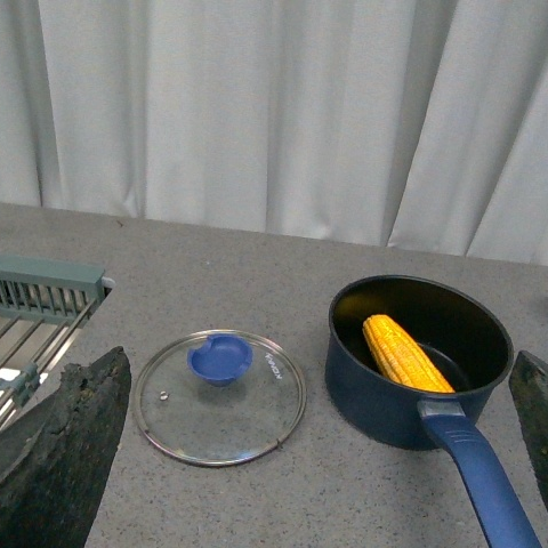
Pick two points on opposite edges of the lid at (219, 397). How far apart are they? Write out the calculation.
Actual size ~ 12.5 cm
Opposite edges: (219, 330), (219, 466)
Size in the image = 466 - 330 = 136 px
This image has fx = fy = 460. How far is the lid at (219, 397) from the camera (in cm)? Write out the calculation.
Distance from the camera = focal length * actual size / size in the image = 460 * 12.5 / 136 = 42.3 cm
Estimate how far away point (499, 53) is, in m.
0.570
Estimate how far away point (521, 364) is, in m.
0.096
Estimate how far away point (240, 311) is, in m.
0.572
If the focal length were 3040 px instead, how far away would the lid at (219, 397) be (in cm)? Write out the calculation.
Distance from the camera = focal length * actual size / size in the image = 3040 * 12.5 / 136 = 279.4 cm
